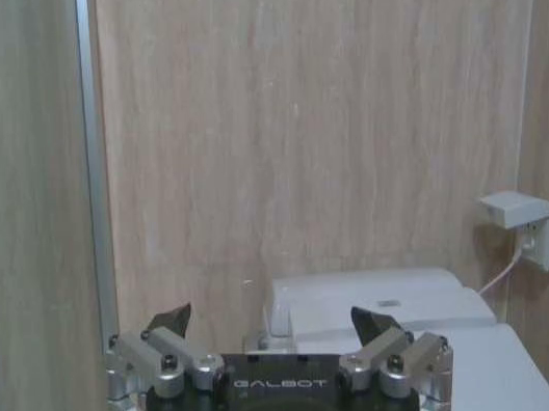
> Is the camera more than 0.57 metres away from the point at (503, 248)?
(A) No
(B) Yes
B
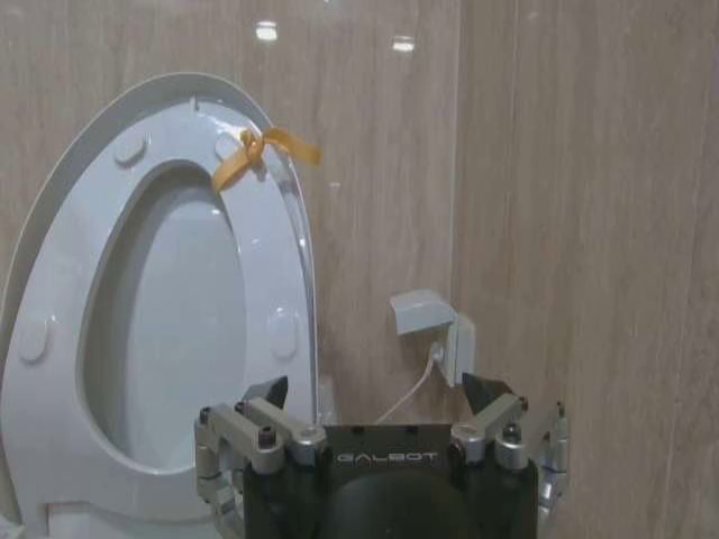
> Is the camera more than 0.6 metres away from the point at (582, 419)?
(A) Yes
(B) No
B
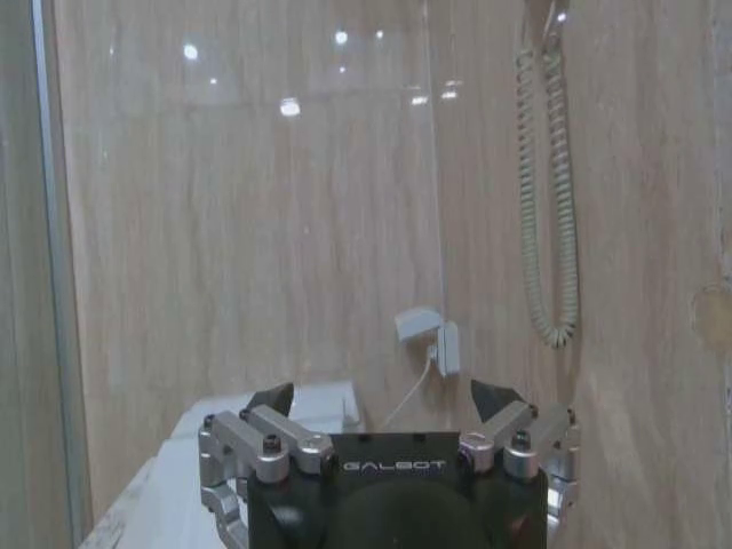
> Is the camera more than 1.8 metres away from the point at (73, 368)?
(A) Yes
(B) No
B
